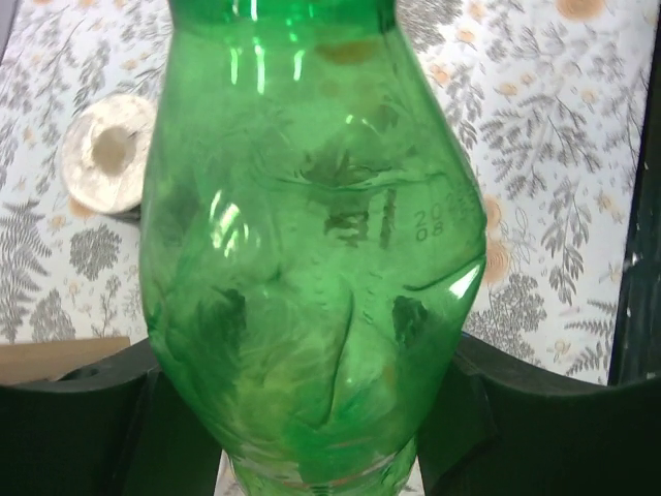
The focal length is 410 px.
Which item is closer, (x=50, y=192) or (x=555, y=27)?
(x=555, y=27)

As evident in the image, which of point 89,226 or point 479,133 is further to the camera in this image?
point 89,226

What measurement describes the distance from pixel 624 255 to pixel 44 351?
1.530ft

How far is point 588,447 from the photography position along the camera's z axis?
4.7cm

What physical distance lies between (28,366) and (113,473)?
1.008 feet

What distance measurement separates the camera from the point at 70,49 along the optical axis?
1.567ft

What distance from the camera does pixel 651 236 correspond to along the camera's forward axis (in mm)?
331

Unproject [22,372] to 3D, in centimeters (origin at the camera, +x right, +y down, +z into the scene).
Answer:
(-23.8, 9.6, 31.7)

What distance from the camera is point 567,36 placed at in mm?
370

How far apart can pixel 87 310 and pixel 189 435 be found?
387 millimetres

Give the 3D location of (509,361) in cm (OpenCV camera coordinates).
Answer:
(3.9, 2.3, 8.5)

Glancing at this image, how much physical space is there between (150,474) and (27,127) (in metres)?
0.540

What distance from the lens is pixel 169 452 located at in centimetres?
8.2

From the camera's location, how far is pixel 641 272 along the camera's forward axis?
0.328m

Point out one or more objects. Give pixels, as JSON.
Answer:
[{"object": "translucent green plastic bottle", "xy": [310, 238]}]

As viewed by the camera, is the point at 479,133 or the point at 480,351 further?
the point at 479,133

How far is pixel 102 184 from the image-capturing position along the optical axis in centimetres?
31.1

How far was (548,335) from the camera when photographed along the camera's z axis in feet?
1.089
